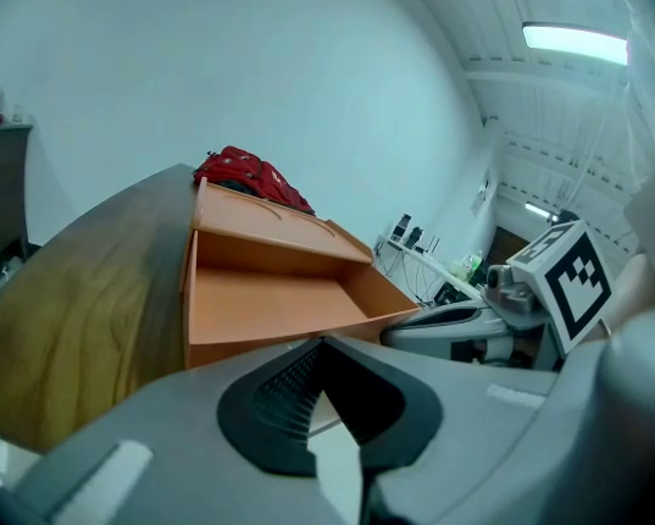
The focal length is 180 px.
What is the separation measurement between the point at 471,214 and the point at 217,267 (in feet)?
9.109

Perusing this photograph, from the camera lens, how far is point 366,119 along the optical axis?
0.947 m

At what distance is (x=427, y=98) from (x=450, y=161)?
0.786 metres

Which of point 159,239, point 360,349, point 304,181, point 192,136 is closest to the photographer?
point 360,349

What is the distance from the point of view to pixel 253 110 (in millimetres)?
656

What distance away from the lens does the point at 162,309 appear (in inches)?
4.67

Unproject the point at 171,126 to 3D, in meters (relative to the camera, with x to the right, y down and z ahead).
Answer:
(-0.666, -0.584, 0.513)

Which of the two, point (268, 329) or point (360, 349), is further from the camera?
point (268, 329)

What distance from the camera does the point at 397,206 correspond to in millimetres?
1514

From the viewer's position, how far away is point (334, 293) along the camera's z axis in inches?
10.62

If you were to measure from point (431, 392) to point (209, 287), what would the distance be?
0.567ft

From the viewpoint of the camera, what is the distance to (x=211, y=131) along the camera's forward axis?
0.619 metres

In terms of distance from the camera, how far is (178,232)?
0.712ft

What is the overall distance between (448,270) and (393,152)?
1035 mm

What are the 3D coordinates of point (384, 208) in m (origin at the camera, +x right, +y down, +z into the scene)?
(0.474, -0.441, 1.445)

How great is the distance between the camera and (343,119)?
883mm

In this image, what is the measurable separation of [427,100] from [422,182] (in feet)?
2.329

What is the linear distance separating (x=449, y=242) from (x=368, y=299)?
7.498 ft

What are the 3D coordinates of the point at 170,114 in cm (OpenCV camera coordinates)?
(-66.3, -63.1, 48.2)

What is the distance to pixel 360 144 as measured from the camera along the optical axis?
3.376 feet

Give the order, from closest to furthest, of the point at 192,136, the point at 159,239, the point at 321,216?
the point at 159,239, the point at 192,136, the point at 321,216

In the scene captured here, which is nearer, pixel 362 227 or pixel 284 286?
pixel 284 286
